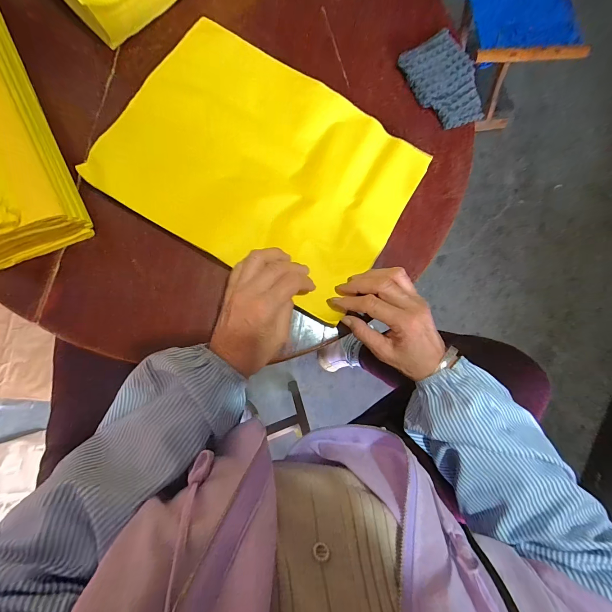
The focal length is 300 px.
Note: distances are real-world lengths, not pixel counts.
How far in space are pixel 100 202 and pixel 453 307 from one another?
0.942m

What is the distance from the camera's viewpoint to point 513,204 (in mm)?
1066

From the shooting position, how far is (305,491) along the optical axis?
228 mm

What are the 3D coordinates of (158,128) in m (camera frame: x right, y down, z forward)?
(-0.181, -0.218, 0.371)

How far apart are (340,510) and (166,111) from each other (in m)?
0.462

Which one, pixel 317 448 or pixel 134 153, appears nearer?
pixel 317 448

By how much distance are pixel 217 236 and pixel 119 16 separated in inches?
11.25

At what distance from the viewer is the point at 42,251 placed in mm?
350

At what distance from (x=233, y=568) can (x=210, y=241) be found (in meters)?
0.313

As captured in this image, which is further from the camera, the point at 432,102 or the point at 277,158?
the point at 432,102

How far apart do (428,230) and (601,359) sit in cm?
108.3

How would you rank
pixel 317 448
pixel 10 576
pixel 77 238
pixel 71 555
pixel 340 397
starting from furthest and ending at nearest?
pixel 340 397 → pixel 77 238 → pixel 317 448 → pixel 71 555 → pixel 10 576

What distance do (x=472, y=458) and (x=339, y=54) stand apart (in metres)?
0.556

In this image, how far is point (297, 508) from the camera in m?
0.217

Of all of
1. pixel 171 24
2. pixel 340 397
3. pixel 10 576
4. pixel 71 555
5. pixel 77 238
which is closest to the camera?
pixel 10 576

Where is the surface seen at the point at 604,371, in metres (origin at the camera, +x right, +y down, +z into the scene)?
(1.020, 0.224, 1.033)

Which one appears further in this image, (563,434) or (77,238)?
(563,434)

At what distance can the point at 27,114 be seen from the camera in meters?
0.326

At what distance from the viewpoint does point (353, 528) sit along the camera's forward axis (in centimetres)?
21.0

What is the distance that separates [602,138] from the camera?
1.115 metres

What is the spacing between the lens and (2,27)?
0.366 m

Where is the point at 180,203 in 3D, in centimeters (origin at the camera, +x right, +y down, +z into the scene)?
(-15.4, -12.7, 37.1)

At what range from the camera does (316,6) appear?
1.466ft
